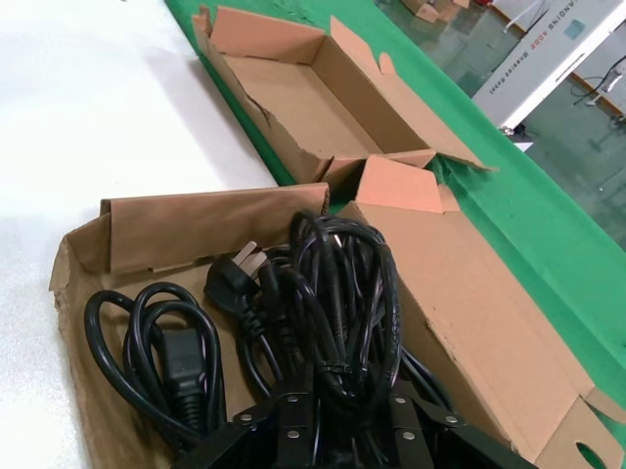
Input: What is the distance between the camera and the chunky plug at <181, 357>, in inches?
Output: The estimated depth of the chunky plug at <181, 357> from the camera is 8 in.
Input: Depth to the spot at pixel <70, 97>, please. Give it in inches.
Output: Looking through the camera, the spot at pixel <70, 97> is about 13 in away.
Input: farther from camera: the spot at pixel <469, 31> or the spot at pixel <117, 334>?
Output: Of the spot at pixel <469, 31> and the spot at pixel <117, 334>, the more remote from the camera is the spot at pixel <469, 31>.
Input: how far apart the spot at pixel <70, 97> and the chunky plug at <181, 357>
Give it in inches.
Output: Going straight from the spot at pixel <70, 97> to the chunky plug at <181, 357> covers 10 in.
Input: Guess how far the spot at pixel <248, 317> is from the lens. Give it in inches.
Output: The estimated depth of the spot at pixel <248, 317> from the camera is 10 in.
